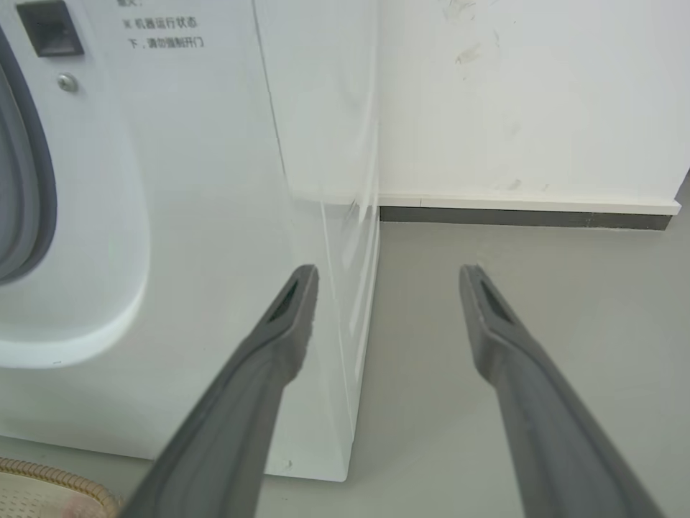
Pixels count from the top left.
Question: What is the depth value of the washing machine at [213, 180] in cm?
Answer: The camera is 17.2cm from the washing machine at [213, 180].

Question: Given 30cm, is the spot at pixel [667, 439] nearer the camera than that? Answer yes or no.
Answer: no

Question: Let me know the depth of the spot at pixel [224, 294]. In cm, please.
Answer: About 22.4cm.

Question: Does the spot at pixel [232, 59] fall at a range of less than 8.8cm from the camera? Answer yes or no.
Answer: no

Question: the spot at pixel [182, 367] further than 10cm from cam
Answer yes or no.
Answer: yes

